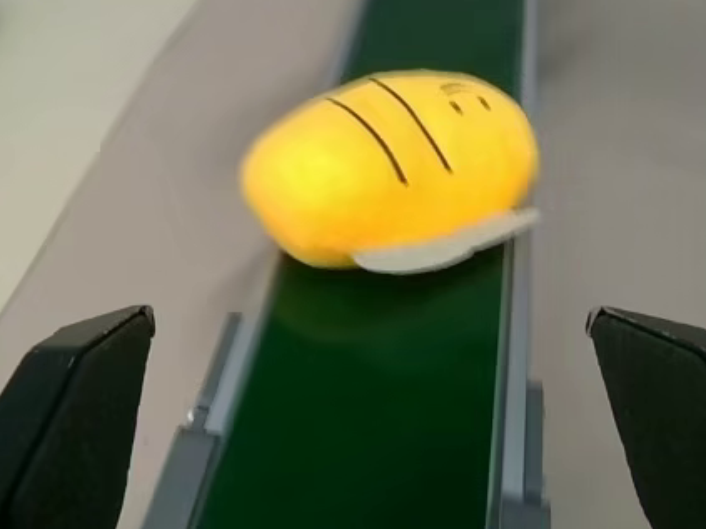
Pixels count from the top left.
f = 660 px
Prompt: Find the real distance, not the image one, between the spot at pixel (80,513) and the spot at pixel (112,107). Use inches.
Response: 14.9 in.

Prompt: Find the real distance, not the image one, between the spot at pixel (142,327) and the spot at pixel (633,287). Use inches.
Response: 10.5 in.

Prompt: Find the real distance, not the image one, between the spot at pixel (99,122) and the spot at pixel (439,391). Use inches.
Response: 11.8 in.

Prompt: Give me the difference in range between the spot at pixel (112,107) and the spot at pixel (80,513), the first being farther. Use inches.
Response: 13.3 in.

